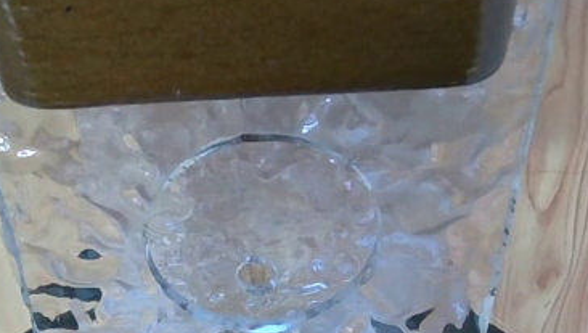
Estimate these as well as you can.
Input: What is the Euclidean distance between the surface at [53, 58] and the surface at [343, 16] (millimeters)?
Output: I'd say 30 millimeters.
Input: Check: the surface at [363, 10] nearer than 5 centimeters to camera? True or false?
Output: False
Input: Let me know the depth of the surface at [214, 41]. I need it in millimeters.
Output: Roughly 73 millimeters from the viewpoint.
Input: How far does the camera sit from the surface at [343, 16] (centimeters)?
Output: That's 7.3 centimeters.
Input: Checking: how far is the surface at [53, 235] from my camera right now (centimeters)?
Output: Estimated at 8.9 centimeters.
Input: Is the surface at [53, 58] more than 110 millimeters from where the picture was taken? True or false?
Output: False
